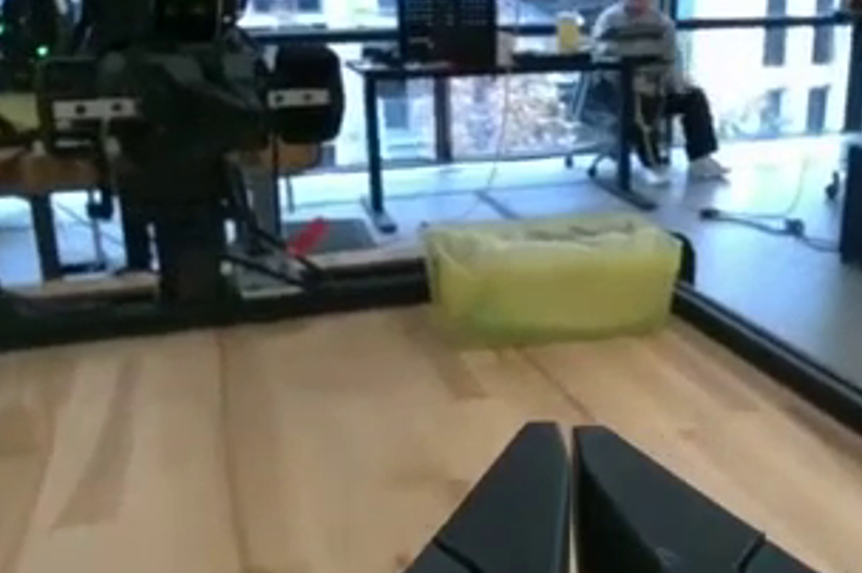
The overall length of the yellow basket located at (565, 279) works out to 7.2 inches.
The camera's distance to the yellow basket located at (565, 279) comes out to 26.5 inches.
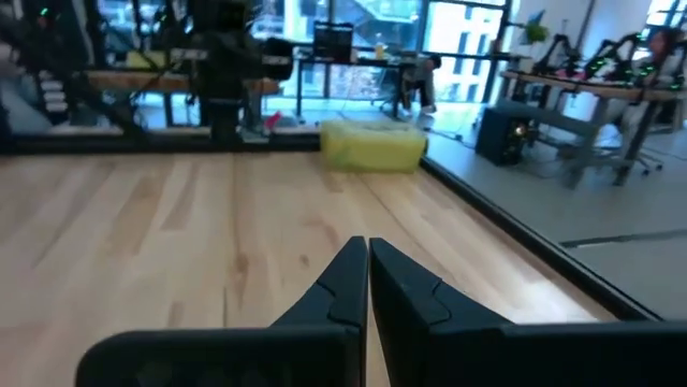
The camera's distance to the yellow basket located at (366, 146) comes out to 24.2 inches.
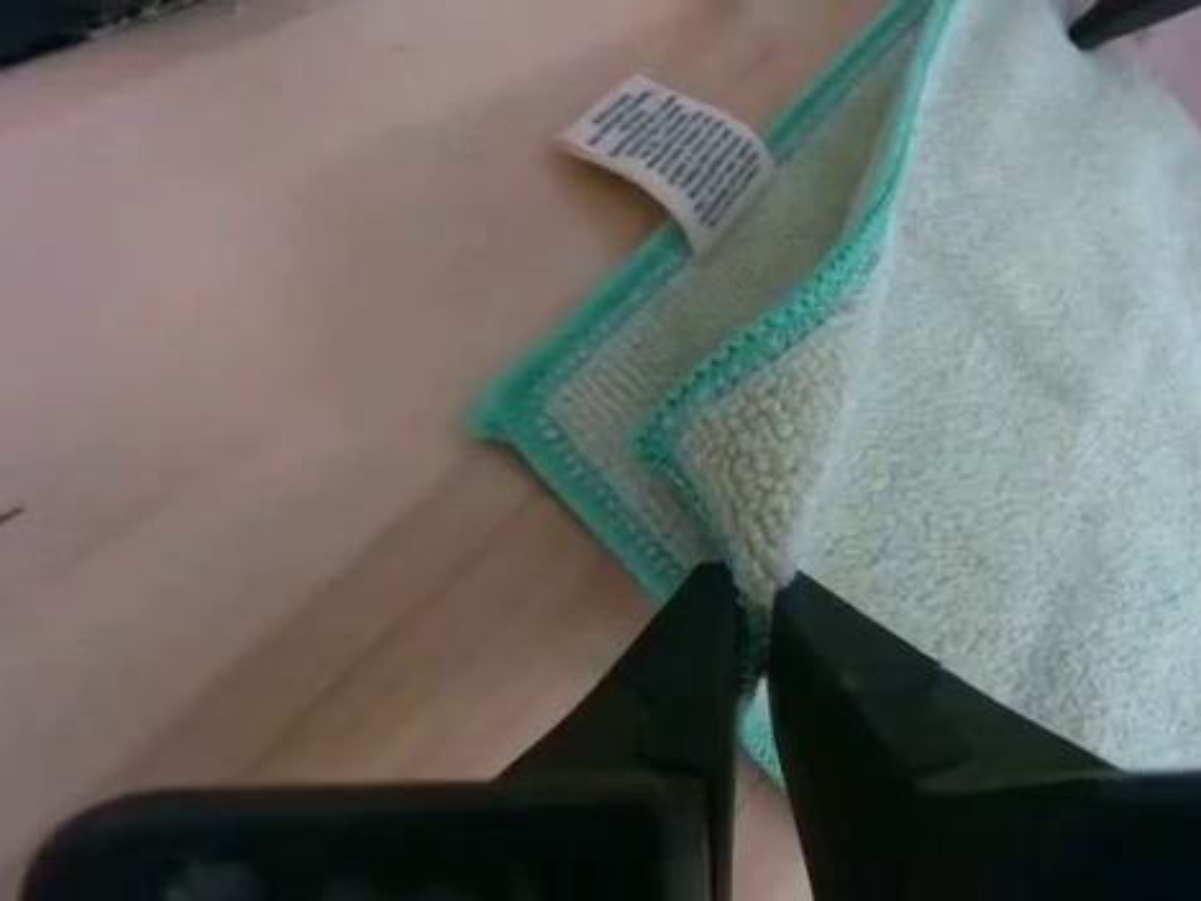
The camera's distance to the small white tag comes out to 5.1 inches.
